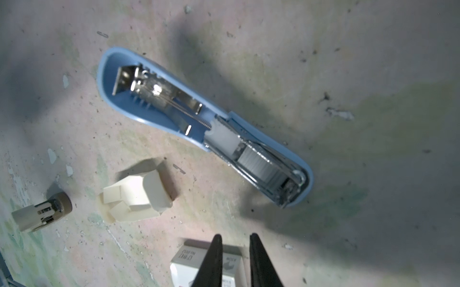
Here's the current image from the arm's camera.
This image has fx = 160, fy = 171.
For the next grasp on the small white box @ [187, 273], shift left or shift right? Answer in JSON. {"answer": "left"}
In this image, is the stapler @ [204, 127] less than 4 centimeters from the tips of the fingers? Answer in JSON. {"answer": false}
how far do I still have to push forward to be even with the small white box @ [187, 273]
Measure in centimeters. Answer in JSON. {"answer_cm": 0.6}
